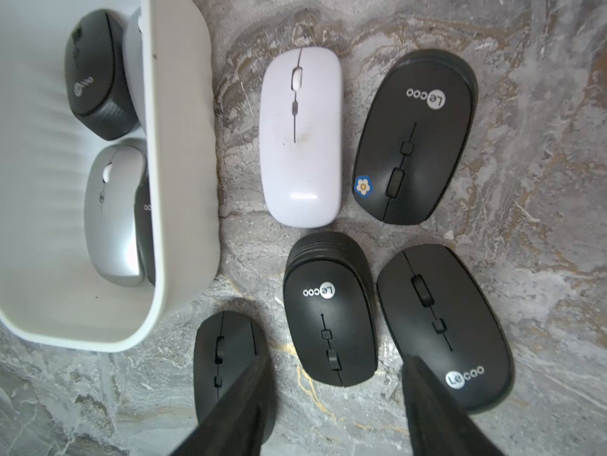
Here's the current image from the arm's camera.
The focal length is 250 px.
If the wrist camera rolled 180 degrees about its lens axis, on which side of the grey mouse located at column 118, row 230 would the mice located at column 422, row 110 appear, left or right? left
Reading the photo left to right like a line of English text, do you come to the black mouse located at column 442, row 323 after or before the photo's centre? after
If a visual-servo error is the grey mouse located at column 118, row 230's pixel position minus the mice's, does the x part of that error point left or right? left
If the two were slid sideways, each keeping its distance from the camera, until they overlapped in the picture, which of the mice or the grey mouse located at column 118, row 230 would be on top? the mice
If the black mouse located at column 442, row 323 were knocked straight sideways toward the farther of the photo's left and right edges, which edge would it head for, right or left? left
Reading the image line by line, starting at the top like a page of text, which of the mice or the black mouse located at column 442, row 323 comes later? the black mouse
